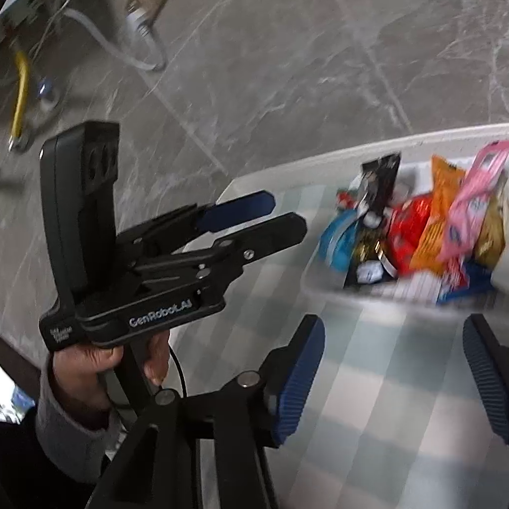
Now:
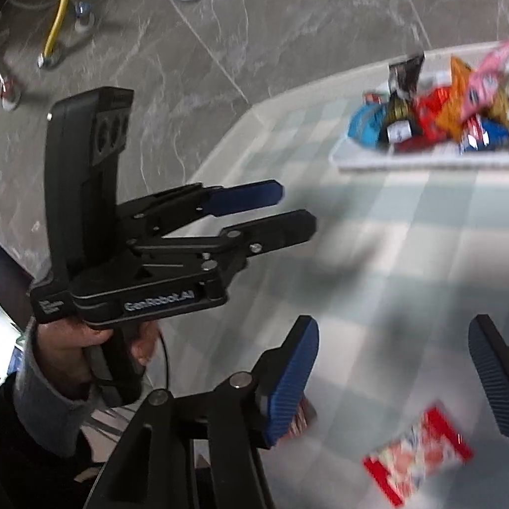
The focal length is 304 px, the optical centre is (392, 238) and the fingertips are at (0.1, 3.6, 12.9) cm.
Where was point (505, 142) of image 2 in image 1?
[489, 296]
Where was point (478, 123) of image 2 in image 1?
[461, 267]
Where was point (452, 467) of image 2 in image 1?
out of view
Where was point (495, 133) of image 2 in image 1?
[480, 281]
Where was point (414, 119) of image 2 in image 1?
[387, 252]
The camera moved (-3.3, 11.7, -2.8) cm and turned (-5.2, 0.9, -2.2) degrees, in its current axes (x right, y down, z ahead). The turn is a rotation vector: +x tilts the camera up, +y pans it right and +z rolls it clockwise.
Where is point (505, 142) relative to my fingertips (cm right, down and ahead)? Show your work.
Same point in image 1: (489, 296)
Lens distortion: too large to triangulate
Estimated depth ≈ 26.8 cm
Right of the camera ≈ 10.8 cm
Down from the camera ≈ -9.3 cm
Offset = (right, down, depth) − fingertips = (10.8, -9.3, 26.8) − (0.1, 3.6, 12.9) = (10.7, -12.9, 13.9) cm
Is that point where the fingertips would close? no
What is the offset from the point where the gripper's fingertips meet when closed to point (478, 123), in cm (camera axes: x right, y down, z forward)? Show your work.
Same point in image 1: (461, 267)
Lens distortion: too large to triangulate
Estimated depth ≈ 28.1 cm
Right of the camera ≈ 8.7 cm
Down from the camera ≈ -11.6 cm
Offset = (right, down, depth) − fingertips = (8.7, -11.6, 28.1) − (0.1, 3.6, 12.9) = (8.6, -15.2, 15.2) cm
Is that point where the fingertips would close? no
